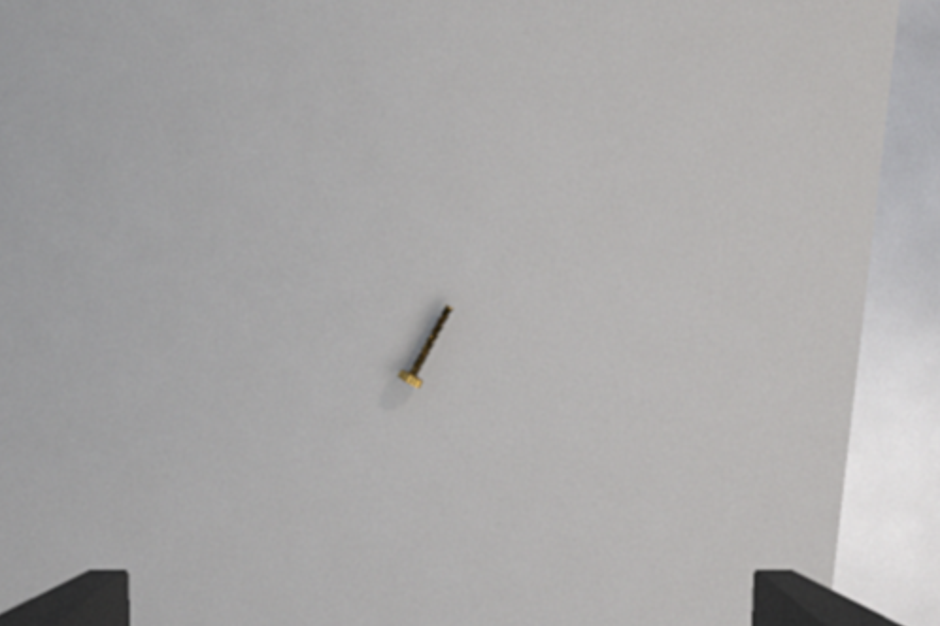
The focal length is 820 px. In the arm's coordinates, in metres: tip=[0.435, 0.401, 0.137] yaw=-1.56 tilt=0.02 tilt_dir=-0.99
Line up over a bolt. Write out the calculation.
Bolt: pixel (425, 351)
Going straight down, the gripper lands at: (437, 414)
Error right in the picture ~ -0.005 m
Error up in the picture ~ 0.025 m
Picture right, in the arm's axes = (cos(yaw), sin(yaw)) = (cos(-1.56), sin(-1.56)) = (0.011, -1.000)
Picture up, in the arm's axes = (-sin(yaw), cos(yaw)) = (1.000, 0.011)
Move = error right * picture right + error up * picture up = -0.005 * (0.011, -1.000) + 0.025 * (1.000, 0.011) = (0.025, 0.005) m
Goal = tip + move = (0.435, 0.401) + (0.025, 0.005) = (0.460, 0.406) m
Length of the move = sqrt(0.025**2 + 0.005**2) = 0.025 m
Lined up before the move (within 0.02 m)? 0.025 >= 0.02, so no
